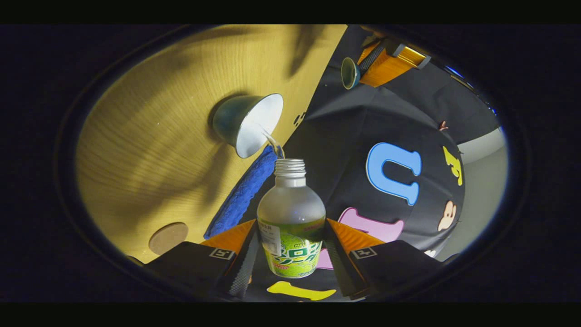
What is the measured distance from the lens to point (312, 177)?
547mm

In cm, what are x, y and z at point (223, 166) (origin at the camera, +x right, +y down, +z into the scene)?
(-10.3, -0.1, 20.0)

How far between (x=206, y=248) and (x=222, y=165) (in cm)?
14.9

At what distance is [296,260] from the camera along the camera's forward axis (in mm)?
104

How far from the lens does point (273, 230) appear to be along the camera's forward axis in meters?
0.107

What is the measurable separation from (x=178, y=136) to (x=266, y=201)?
9.8 cm

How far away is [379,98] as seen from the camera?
0.557m

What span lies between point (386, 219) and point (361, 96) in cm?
59.1

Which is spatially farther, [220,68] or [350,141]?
[350,141]

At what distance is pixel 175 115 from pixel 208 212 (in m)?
0.210

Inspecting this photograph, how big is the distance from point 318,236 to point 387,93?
798 mm

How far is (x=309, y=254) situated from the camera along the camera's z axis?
108 mm

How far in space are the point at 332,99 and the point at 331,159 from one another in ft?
0.937

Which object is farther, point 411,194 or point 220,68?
point 411,194

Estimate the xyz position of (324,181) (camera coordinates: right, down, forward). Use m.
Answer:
(0.125, 0.060, 0.533)

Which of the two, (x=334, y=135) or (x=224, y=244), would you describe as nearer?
(x=224, y=244)

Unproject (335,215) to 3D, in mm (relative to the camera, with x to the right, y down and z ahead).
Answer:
(156, 195, 477)

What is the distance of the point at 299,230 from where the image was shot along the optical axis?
0.104 meters

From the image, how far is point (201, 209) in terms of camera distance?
0.191 meters

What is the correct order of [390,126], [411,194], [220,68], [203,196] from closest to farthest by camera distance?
[220,68]
[203,196]
[411,194]
[390,126]

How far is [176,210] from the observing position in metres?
0.125

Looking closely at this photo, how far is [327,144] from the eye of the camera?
582 millimetres

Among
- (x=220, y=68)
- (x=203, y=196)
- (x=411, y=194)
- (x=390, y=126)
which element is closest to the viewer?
(x=220, y=68)
